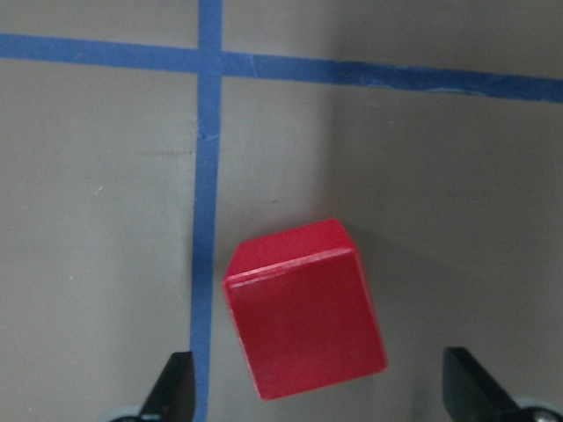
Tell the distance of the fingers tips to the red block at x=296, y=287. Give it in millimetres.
Approx. 38 millimetres
